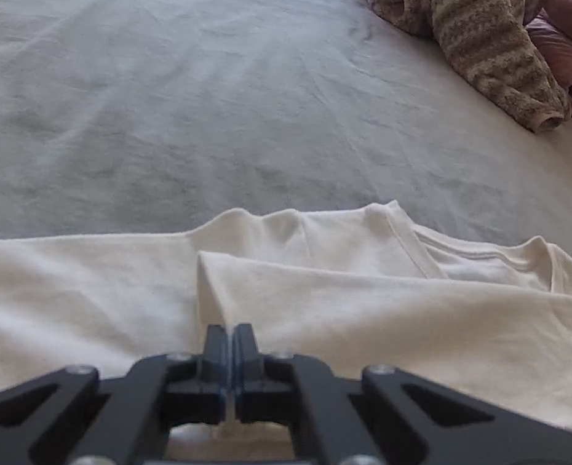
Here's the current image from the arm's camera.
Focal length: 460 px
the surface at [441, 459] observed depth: 6.2 cm
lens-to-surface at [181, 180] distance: 24.7 cm
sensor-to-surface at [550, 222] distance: 39.2 cm
